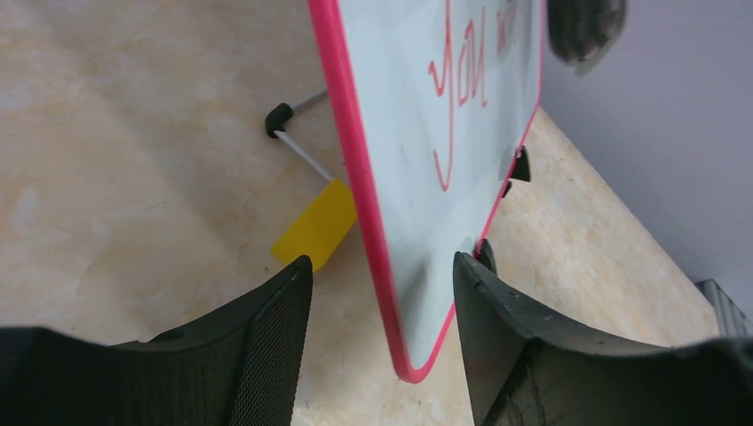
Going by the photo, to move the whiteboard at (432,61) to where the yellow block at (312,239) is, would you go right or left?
Left

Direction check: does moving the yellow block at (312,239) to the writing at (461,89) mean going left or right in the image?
Right

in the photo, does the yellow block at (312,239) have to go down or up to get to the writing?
Up

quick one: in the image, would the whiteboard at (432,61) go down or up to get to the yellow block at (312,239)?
Down

